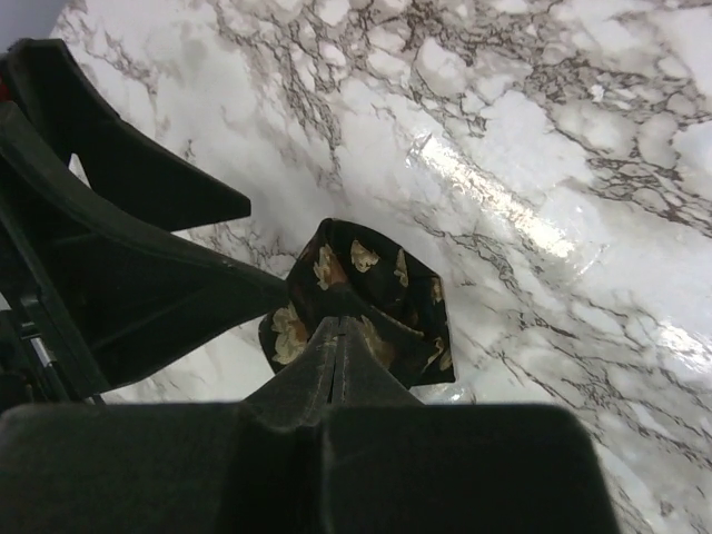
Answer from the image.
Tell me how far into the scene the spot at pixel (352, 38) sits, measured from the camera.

27.5 centimetres

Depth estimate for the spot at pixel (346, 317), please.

14.4 centimetres

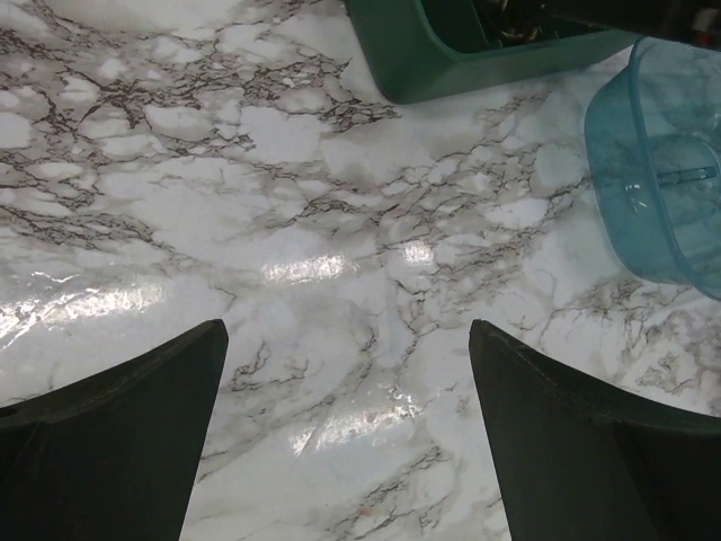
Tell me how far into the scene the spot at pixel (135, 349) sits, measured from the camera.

25.6 centimetres

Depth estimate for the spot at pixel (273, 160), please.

30.5 centimetres

